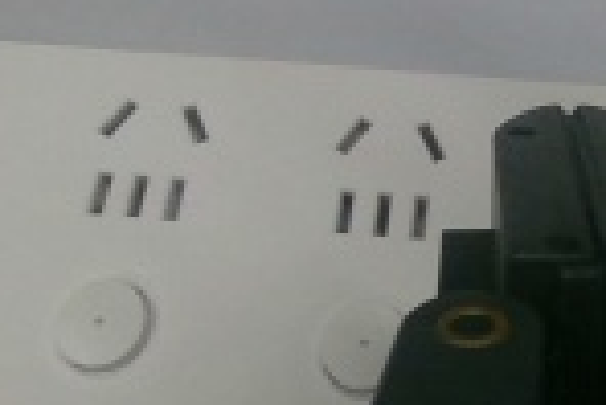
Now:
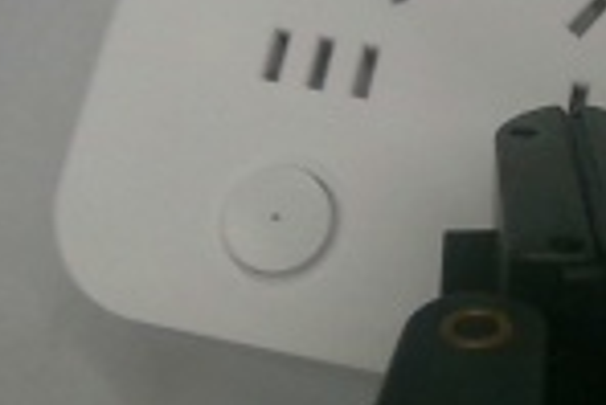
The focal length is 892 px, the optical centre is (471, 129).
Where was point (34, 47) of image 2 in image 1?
out of view
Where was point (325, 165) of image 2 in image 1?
out of view
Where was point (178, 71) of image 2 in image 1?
out of view
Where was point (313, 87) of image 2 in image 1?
out of view
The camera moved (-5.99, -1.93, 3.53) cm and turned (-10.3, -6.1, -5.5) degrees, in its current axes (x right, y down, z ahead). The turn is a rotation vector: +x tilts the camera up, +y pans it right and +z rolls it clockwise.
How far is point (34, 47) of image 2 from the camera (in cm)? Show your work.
In image 1: out of view, so can't triangulate
Depth ≈ 15.7 cm
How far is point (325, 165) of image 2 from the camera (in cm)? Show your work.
In image 1: out of view, so can't triangulate
Depth ≈ 11.8 cm
